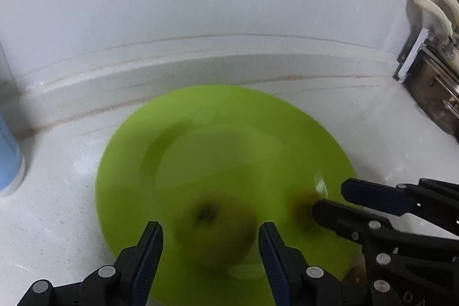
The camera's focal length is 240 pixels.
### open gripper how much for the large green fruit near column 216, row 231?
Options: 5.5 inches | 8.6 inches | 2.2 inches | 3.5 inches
2.2 inches

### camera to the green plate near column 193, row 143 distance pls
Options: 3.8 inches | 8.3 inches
8.3 inches

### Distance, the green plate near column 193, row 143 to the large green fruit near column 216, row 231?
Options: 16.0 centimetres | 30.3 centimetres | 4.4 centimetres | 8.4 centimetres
8.4 centimetres

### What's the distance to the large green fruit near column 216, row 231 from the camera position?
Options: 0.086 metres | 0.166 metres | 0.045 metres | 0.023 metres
0.166 metres

